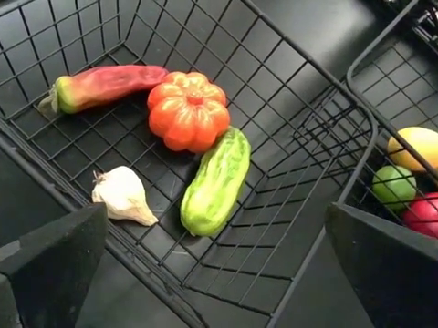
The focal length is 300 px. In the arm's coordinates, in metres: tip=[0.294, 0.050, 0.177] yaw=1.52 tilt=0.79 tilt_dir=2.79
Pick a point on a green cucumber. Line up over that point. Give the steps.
Green cucumber: at (215, 182)
Spot straight below the gripper: (149, 260)
Offset right in the picture ≈ 0.048 m
Offset up in the picture ≈ 0.064 m
Picture right, in the arm's axes = (cos(yaw), sin(yaw)) = (cos(1.52), sin(1.52)) = (0.051, 0.999)
Picture up, in the arm's axes = (-sin(yaw), cos(yaw)) = (-0.999, 0.051)
Move = offset right × picture right + offset up × picture up = 0.048 × (0.051, 0.999) + 0.064 × (-0.999, 0.051) = (-0.061, 0.051) m
Goal = tip + move = (0.294, 0.050) + (-0.061, 0.051) = (0.233, 0.101) m
Distance to move = √((-0.061)² + 0.051²) = 0.080 m
Lined up to begin with (within 0.02 m)? 0.080 ≥ 0.02, so no
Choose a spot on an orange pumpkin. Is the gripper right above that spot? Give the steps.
Orange pumpkin: at (187, 110)
Spot straight below the gripper: (149, 260)
Offset right in the picture ≈ 0.018 m
Offset up in the picture ≈ 0.124 m
Picture right, in the arm's axes = (cos(yaw), sin(yaw)) = (cos(1.52), sin(1.52)) = (0.051, 0.999)
Picture up, in the arm's axes = (-sin(yaw), cos(yaw)) = (-0.999, 0.051)
Move = offset right × picture right + offset up × picture up = 0.018 × (0.051, 0.999) + 0.124 × (-0.999, 0.051) = (-0.123, 0.024) m
Goal = tip + move = (0.294, 0.050) + (-0.123, 0.024) = (0.171, 0.074) m
Distance to move = √((-0.123)² + 0.024²) = 0.125 m
Lined up (within 0.02 m)? 0.125 ≥ 0.02, so no
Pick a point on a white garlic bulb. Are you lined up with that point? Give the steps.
White garlic bulb: at (122, 193)
Spot straight below the gripper: (149, 260)
Offset right in the picture ≈ -0.032 m
Offset up in the picture ≈ 0.049 m
Picture right, in the arm's axes = (cos(yaw), sin(yaw)) = (cos(1.52), sin(1.52)) = (0.051, 0.999)
Picture up, in the arm's axes = (-sin(yaw), cos(yaw)) = (-0.999, 0.051)
Move = offset right × picture right + offset up × picture up = -0.032 × (0.051, 0.999) + 0.049 × (-0.999, 0.051) = (-0.051, -0.029) m
Goal = tip + move = (0.294, 0.050) + (-0.051, -0.029) = (0.243, 0.021) m
Distance to move = √((-0.051)² + (-0.029)²) = 0.059 m
Lined up (within 0.02 m)? 0.059 ≥ 0.02, so no
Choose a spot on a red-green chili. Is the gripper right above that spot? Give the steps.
Red-green chili: at (105, 82)
Spot straight below the gripper: (149, 260)
Offset right in the picture ≈ -0.057 m
Offset up in the picture ≈ 0.156 m
Picture right, in the arm's axes = (cos(yaw), sin(yaw)) = (cos(1.52), sin(1.52)) = (0.051, 0.999)
Picture up, in the arm's axes = (-sin(yaw), cos(yaw)) = (-0.999, 0.051)
Move = offset right × picture right + offset up × picture up = -0.057 × (0.051, 0.999) + 0.156 × (-0.999, 0.051) = (-0.159, -0.049) m
Goal = tip + move = (0.294, 0.050) + (-0.159, -0.049) = (0.135, 0.001) m
Distance to move = √((-0.159)² + (-0.049)²) = 0.166 m
Lined up (within 0.02 m)? 0.166 ≥ 0.02, so no
